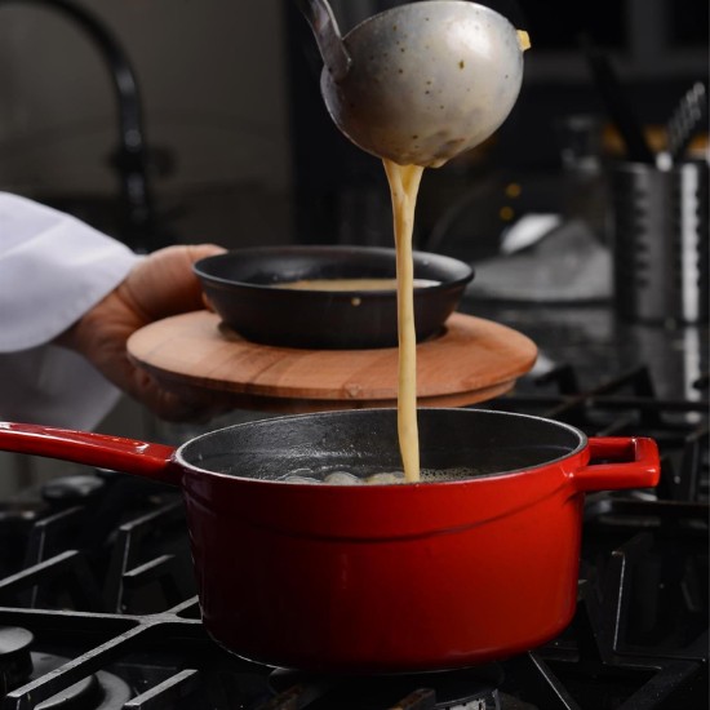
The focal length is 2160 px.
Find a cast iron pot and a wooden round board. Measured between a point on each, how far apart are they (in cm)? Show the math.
Cast iron pot: pixel (325, 310), depth ≈ 121.3 cm
Wooden round board: pixel (329, 373), depth ≈ 118.3 cm
Difference in the image plane ≈ 3.5 cm
Depth difference = 121.3 − 118.3 = 3.0 cm
Total distance = √(difference in the image plane² + depth difference²) = √(3.5² + 3.0²) = 4.6 cm
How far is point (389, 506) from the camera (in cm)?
90.3
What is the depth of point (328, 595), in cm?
91.6
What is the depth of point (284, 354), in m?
1.22
